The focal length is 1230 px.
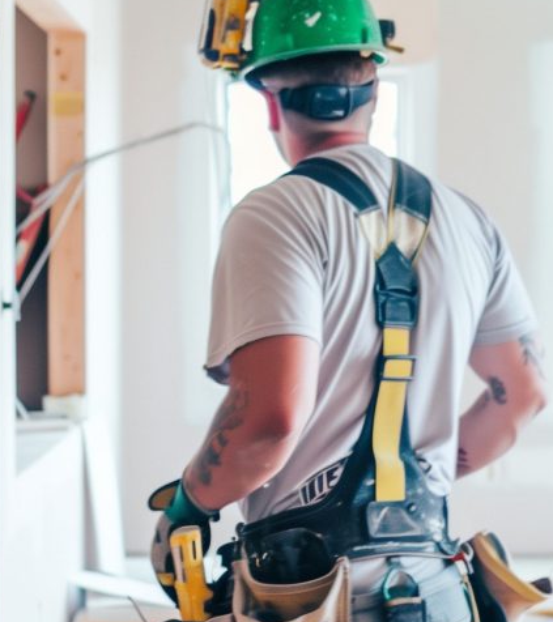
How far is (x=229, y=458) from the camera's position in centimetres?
165

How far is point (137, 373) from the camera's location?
20.3 ft

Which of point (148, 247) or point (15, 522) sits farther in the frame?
point (148, 247)

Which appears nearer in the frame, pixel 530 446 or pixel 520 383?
pixel 520 383

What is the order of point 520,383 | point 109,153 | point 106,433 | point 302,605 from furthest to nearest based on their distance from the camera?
1. point 106,433
2. point 109,153
3. point 520,383
4. point 302,605

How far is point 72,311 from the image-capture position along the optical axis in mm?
4937

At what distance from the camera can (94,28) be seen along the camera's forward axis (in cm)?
516

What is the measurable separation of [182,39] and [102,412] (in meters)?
1.94

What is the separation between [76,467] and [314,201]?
3.23m

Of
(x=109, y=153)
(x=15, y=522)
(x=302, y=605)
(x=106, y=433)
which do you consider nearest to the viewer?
(x=302, y=605)

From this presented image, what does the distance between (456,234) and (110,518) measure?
3.72 metres

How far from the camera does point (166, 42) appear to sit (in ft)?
20.1

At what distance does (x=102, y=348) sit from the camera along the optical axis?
5460mm

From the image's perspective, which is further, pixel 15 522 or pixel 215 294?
pixel 15 522

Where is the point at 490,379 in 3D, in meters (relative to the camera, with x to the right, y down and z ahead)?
(0.36, 0.11, 2.04)

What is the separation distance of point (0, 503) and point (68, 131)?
228 centimetres

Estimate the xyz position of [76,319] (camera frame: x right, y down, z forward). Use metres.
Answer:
(-0.80, 0.03, 4.94)

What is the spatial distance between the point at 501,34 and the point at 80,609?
11.5 feet

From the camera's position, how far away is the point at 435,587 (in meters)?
1.70

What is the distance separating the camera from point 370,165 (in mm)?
1755

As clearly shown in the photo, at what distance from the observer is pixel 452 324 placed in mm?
1752

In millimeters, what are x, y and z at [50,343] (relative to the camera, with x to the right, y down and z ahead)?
(-892, 127, 4890)

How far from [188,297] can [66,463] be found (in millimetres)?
1871
